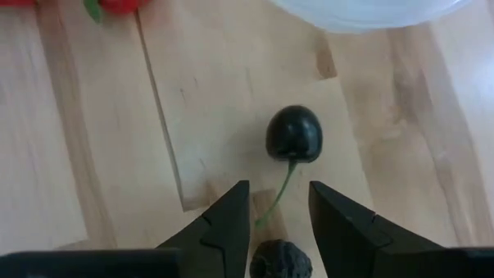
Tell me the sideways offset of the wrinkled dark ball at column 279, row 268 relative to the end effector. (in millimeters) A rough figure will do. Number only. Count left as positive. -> 3
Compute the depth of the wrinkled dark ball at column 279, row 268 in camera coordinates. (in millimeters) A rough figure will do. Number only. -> 107
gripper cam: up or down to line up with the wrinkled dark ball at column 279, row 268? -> down
